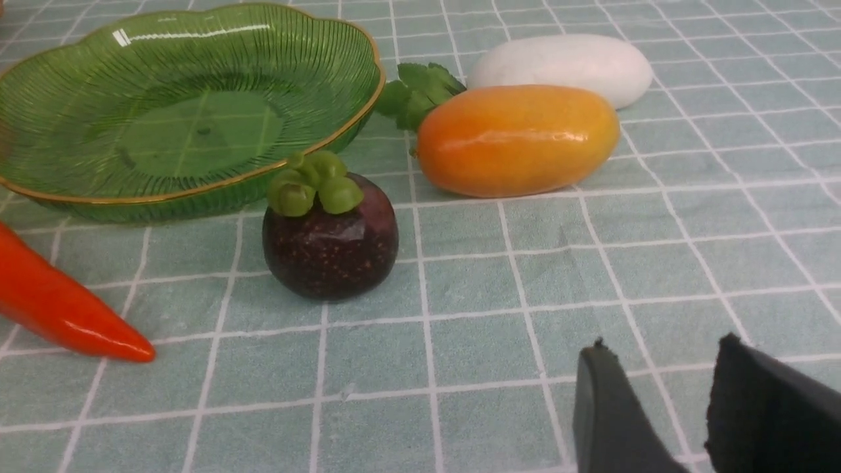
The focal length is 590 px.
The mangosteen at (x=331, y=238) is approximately 6.6 cm in width.
